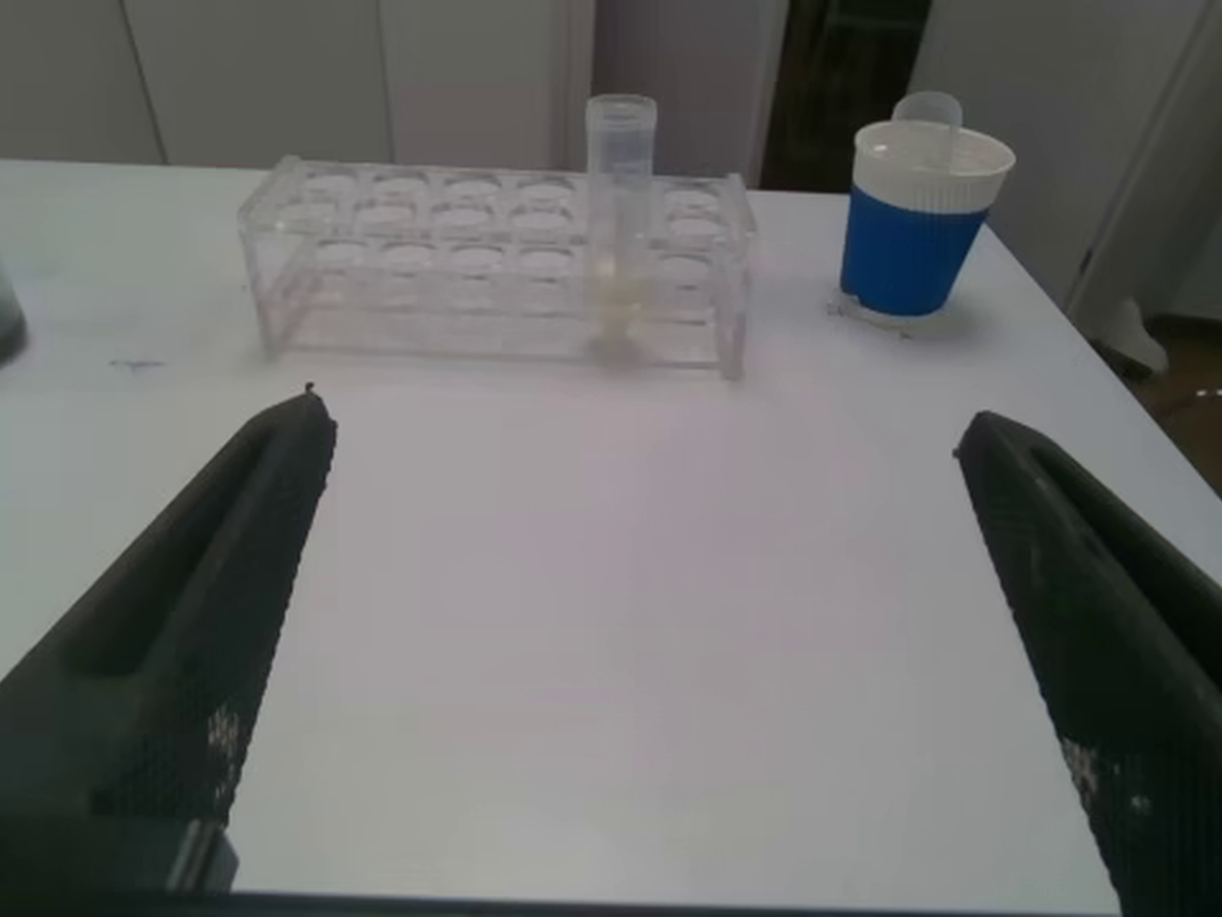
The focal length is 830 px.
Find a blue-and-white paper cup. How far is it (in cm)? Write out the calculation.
Pixel: (920, 199)
Edges: (916, 318), (938, 123)
Span in the image = sqrt((938 - 916)^2 + (318 - 123)^2) = 196 px
True span ≈ 9.9 cm
Depth = focal length * true span / span in the image = 830 * 9.9 / 196 = 41.9 cm
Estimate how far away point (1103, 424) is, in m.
0.393
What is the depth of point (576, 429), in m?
0.379
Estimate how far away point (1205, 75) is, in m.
1.339
